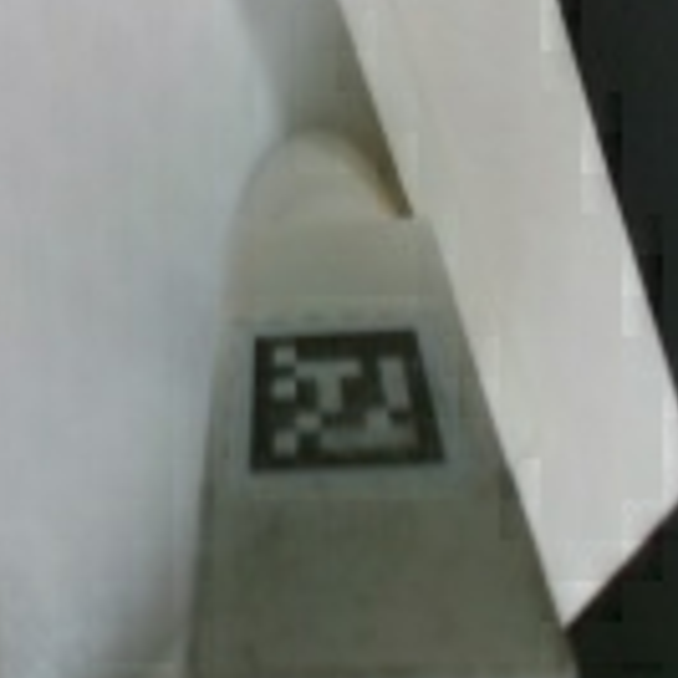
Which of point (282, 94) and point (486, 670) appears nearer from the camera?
point (486, 670)

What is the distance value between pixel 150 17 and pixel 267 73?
0.071 ft

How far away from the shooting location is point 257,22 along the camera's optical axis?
0.474ft

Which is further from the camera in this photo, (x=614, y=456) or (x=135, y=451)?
(x=135, y=451)

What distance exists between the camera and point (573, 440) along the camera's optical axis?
0.135 metres

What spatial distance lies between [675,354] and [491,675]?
0.119 metres

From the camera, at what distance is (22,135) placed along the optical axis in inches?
5.71

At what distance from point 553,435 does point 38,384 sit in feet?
0.315

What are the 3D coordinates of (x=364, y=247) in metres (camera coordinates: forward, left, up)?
(0.104, -0.003, 0.007)

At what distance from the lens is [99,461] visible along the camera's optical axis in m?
0.159

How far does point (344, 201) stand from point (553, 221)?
3.3cm

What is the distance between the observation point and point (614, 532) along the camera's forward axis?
0.139 meters

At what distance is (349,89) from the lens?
14.8 centimetres

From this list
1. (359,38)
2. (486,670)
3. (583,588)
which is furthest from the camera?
(583,588)

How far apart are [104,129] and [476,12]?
0.069m

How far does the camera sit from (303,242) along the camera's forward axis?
0.104 meters

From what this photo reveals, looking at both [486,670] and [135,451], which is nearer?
[486,670]

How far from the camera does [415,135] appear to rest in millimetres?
124

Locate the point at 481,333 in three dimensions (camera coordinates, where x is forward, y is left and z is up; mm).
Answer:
(131, -23, 0)

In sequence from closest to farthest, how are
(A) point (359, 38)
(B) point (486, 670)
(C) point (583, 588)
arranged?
(B) point (486, 670), (A) point (359, 38), (C) point (583, 588)

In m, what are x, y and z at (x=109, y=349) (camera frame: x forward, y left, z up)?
(0.154, 0.044, -0.001)

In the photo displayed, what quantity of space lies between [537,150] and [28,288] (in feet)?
0.307

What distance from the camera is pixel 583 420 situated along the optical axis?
13.5cm
